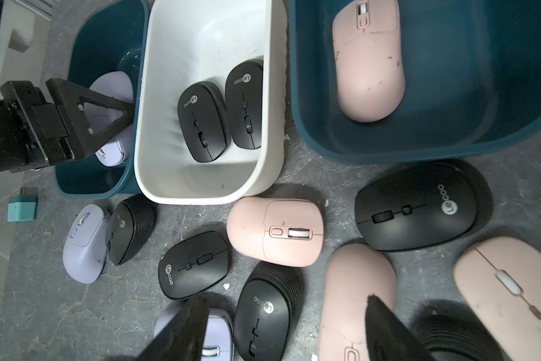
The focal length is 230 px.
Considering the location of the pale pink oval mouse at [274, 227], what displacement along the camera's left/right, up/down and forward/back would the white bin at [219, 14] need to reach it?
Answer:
Right by 3 in, down by 9 in, back by 4 in.
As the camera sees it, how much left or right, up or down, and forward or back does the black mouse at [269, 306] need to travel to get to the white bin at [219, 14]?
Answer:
Left by 3 in, up by 12 in, forward by 4 in.
